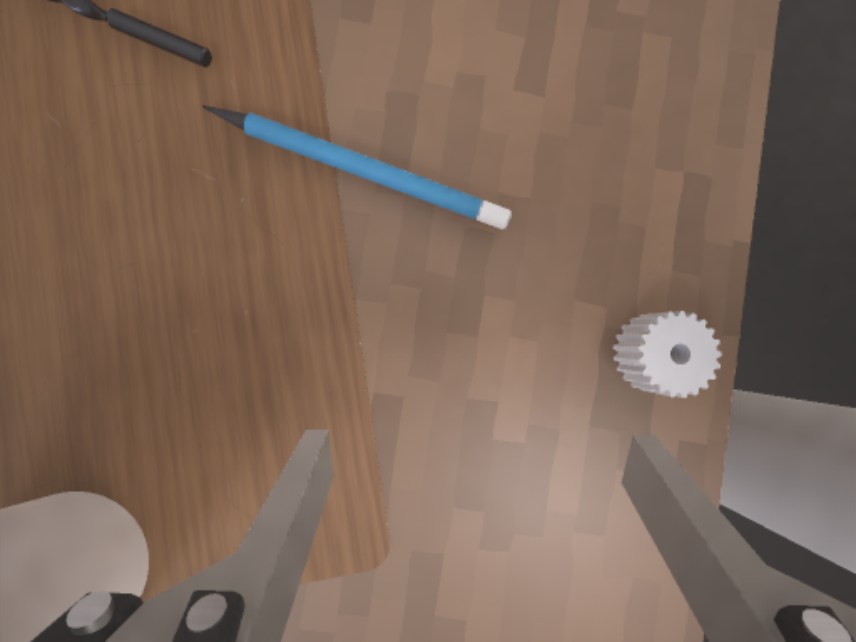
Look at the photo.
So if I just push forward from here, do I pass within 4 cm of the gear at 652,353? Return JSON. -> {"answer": false}
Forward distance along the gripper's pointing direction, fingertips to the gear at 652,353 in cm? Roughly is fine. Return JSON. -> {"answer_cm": 8}
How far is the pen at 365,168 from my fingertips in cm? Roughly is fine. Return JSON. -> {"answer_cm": 13}
